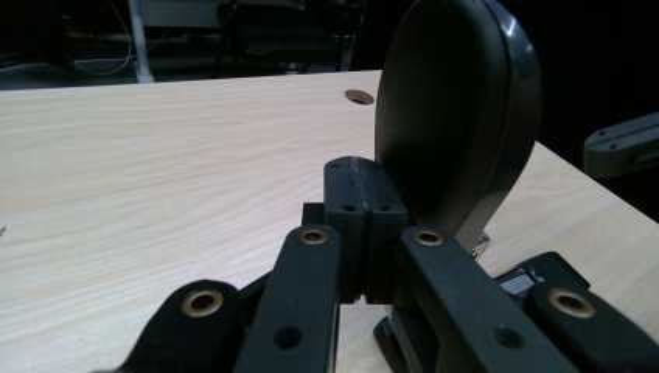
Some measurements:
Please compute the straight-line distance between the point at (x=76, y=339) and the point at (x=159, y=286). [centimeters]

5.5

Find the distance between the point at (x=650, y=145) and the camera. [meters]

0.175

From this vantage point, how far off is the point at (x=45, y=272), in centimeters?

24.0

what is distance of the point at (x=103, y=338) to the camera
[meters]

0.217

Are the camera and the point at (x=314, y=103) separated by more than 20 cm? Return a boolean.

true

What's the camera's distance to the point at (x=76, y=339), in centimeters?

21.4

